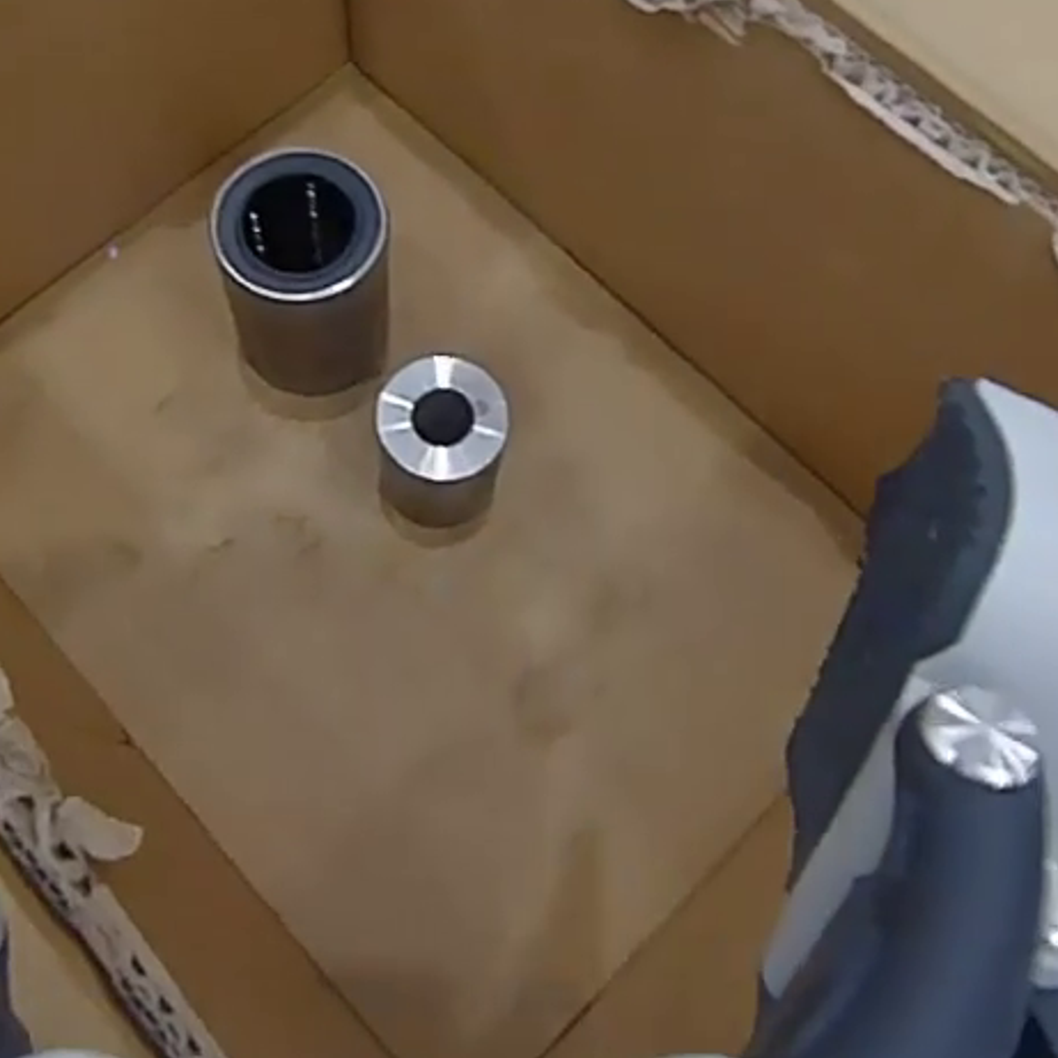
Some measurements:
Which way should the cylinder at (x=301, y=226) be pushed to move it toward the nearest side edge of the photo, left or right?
left
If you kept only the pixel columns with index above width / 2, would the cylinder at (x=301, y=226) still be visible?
no
